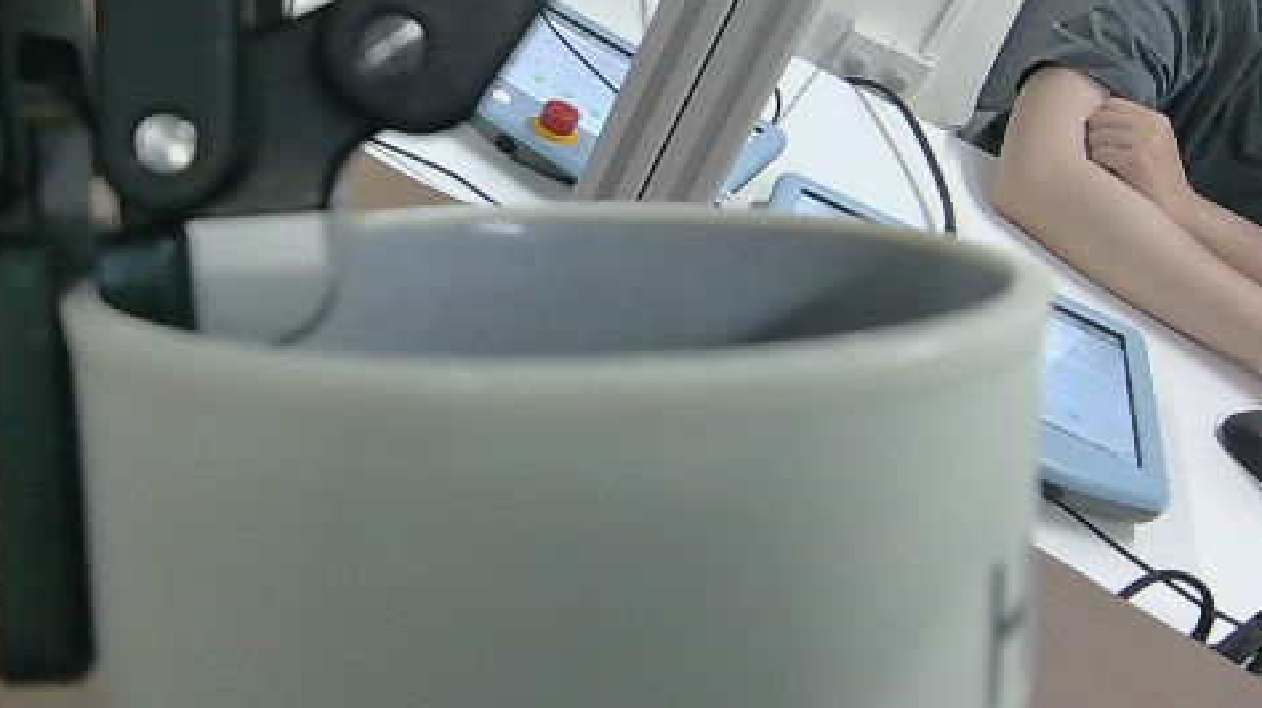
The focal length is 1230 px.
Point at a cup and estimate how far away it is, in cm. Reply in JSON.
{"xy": [624, 512], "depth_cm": 9.4}
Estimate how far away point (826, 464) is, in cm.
9.7
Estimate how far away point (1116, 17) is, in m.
1.16
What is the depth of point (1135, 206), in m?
1.05
